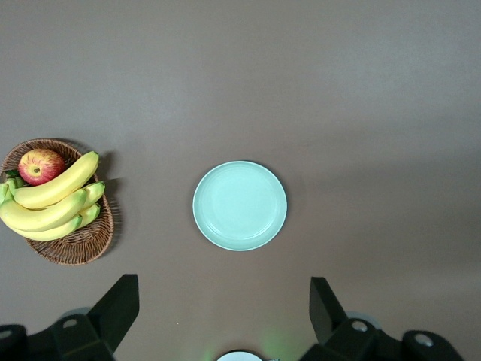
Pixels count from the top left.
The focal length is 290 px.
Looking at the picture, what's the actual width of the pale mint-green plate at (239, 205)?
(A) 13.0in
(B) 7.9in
B

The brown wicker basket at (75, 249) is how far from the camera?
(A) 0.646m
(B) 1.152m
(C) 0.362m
A

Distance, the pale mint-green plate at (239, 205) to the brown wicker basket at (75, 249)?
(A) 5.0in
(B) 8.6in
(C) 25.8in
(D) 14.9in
D

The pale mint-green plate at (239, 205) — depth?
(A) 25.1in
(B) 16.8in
A

